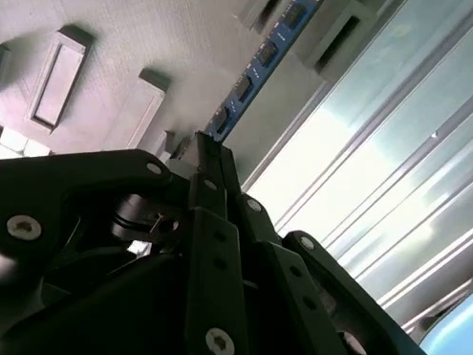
The width across the grey holder block at (71, 44) works out to 0.018 meters.
Based on the photo, the length of the grey holder block at (71, 44) is estimated at 0.059 meters.
From the viewpoint of this photo, the grey holder block at (71, 44) is 0.194 meters away.
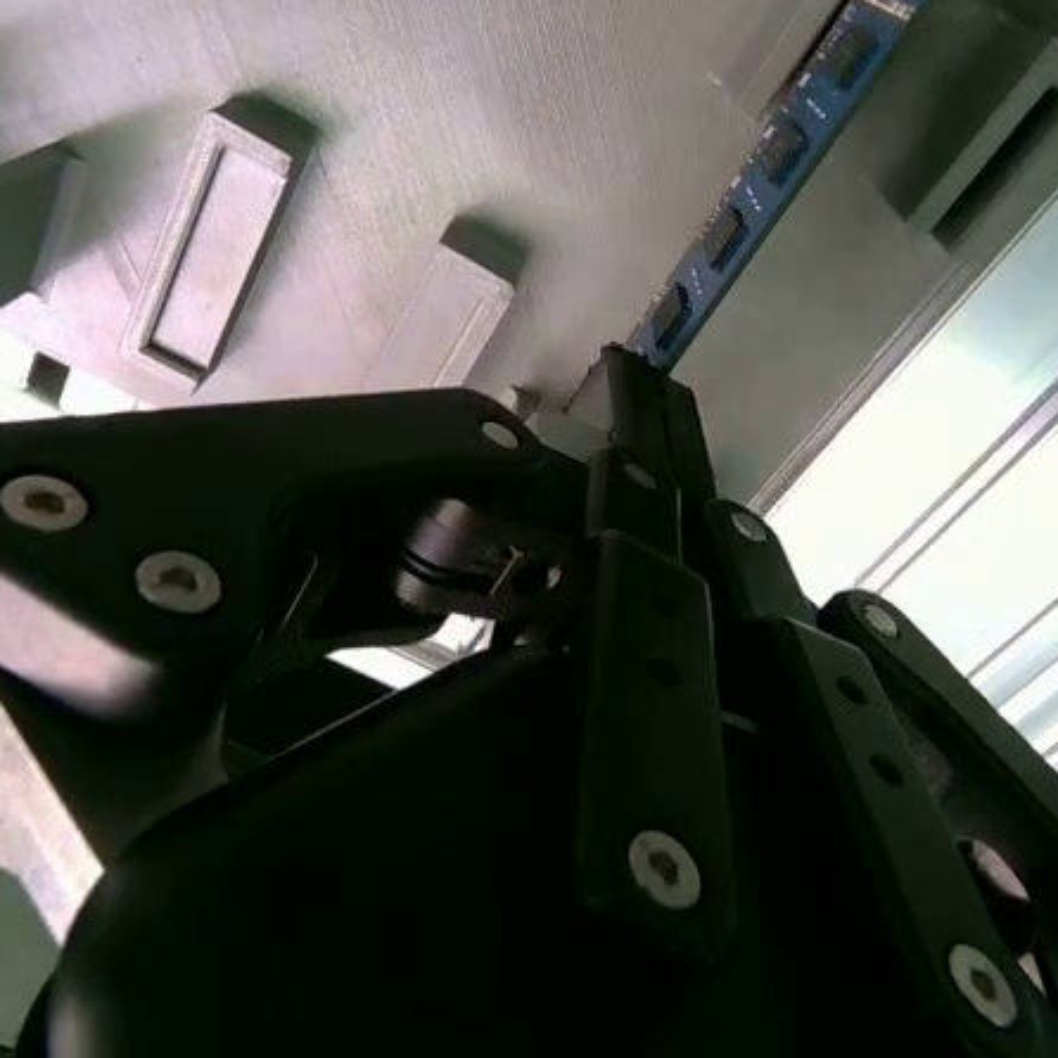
From the viewpoint of this photo, the grey holder block at (250, 150) is 0.171 meters away.
